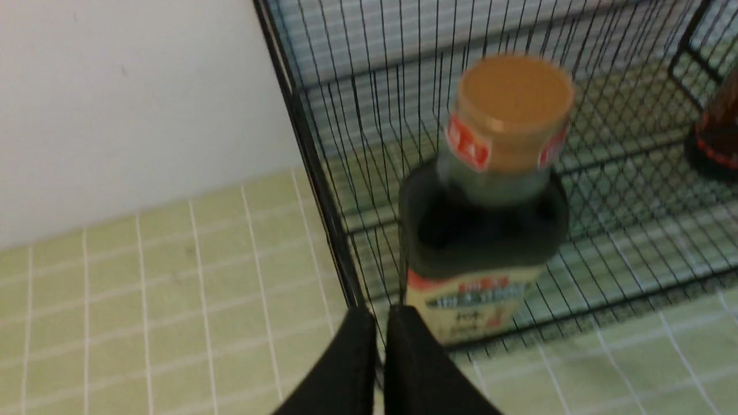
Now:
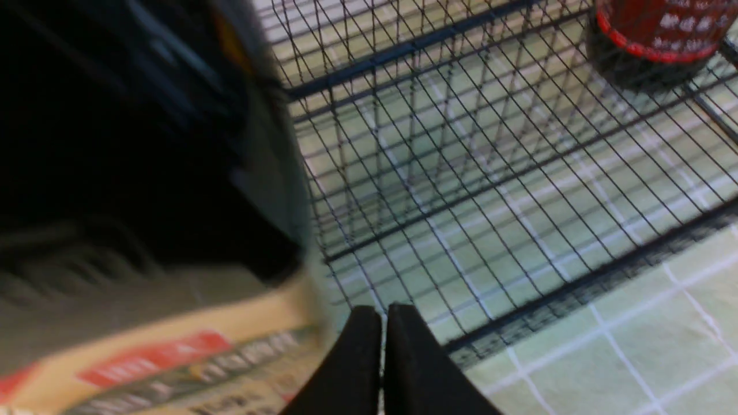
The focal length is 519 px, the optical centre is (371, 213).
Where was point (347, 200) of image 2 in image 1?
hidden
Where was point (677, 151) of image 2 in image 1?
out of view
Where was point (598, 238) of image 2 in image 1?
[672, 275]
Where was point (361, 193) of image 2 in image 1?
hidden
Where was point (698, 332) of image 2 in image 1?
out of view
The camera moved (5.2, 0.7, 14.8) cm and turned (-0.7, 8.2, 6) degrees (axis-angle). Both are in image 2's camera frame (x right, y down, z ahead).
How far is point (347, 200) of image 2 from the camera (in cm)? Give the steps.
In image 1: hidden, so can't triangulate
Depth ≈ 30.0 cm
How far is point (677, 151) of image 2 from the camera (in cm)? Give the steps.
In image 1: out of view, so can't triangulate
Depth ≈ 31.7 cm
